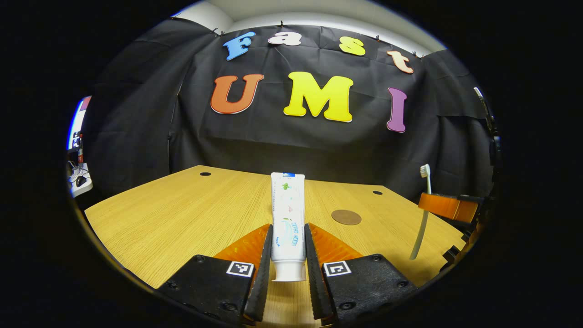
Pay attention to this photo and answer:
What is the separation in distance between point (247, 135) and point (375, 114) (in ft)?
2.179

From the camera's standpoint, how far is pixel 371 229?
286 millimetres

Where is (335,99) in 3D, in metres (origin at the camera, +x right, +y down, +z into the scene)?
(0.223, -0.379, 0.614)

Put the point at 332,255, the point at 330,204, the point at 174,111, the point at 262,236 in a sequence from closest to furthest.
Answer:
the point at 332,255 < the point at 262,236 < the point at 330,204 < the point at 174,111

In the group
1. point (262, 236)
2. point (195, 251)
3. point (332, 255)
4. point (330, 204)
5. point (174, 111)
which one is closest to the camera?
point (332, 255)

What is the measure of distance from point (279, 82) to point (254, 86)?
0.130m

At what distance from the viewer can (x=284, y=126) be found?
65.2cm

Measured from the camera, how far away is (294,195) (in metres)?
0.145

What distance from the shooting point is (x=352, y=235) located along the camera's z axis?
269 millimetres

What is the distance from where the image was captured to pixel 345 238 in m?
0.260

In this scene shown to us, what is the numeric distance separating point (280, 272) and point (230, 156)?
2.232 feet

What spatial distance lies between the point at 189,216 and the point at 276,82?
0.718m

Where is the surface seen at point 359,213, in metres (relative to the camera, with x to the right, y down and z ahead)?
(0.202, 0.152, 0.371)

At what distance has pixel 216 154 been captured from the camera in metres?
0.680

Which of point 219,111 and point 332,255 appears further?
point 219,111

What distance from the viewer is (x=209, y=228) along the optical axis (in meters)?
0.236

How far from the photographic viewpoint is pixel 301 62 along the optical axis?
22.64 inches

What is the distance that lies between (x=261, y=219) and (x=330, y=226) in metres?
0.162

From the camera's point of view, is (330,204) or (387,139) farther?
(387,139)

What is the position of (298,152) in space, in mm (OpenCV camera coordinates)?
(37, -80, 677)

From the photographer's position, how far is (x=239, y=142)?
2.185ft

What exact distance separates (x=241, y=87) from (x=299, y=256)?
2.609 feet
